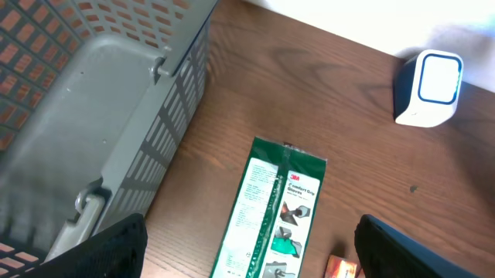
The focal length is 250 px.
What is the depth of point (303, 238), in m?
0.414
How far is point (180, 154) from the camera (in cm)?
44.0
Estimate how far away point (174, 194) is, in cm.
42.3
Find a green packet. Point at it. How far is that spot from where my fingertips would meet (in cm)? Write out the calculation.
Where the fingertips would meet: pixel (246, 227), depth ≈ 9.5 cm
Green packet: pixel (261, 250), depth ≈ 40.1 cm
Ahead = object depth - fingertip depth = 40.1 - 9.5 = 30.6 cm
Right of the fingertips ≈ 2.1 cm
Down from the fingertips ≈ 14.5 cm
Total distance = sqrt(ahead^2 + right^2 + down^2) = sqrt(30.6^2 + 2.1^2 + 14.5^2) = 33.9 cm
